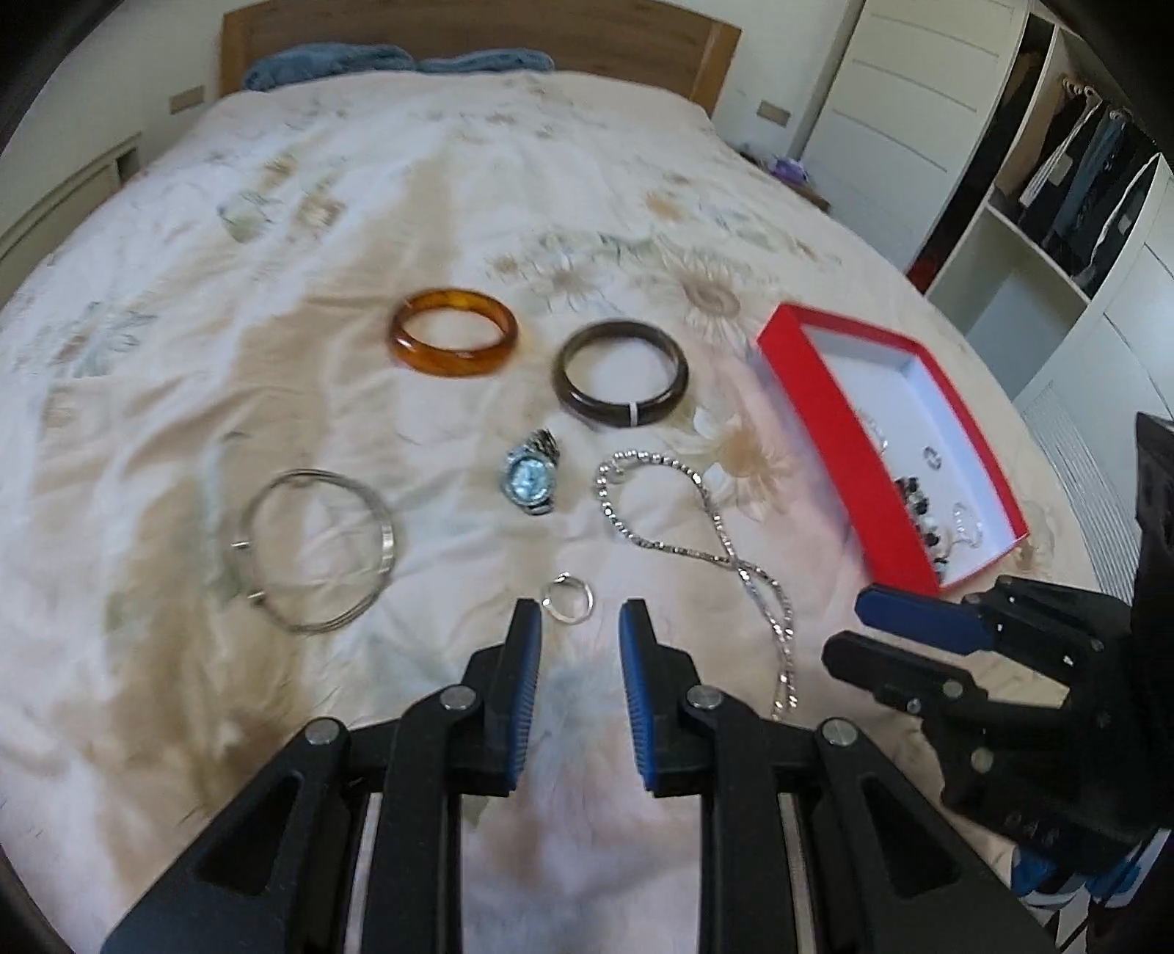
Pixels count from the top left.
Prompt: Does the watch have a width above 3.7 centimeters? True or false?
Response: false

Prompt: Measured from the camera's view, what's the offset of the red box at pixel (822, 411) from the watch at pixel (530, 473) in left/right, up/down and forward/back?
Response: right by 16.2 centimeters, then up by 3.9 centimeters, then forward by 3.6 centimeters

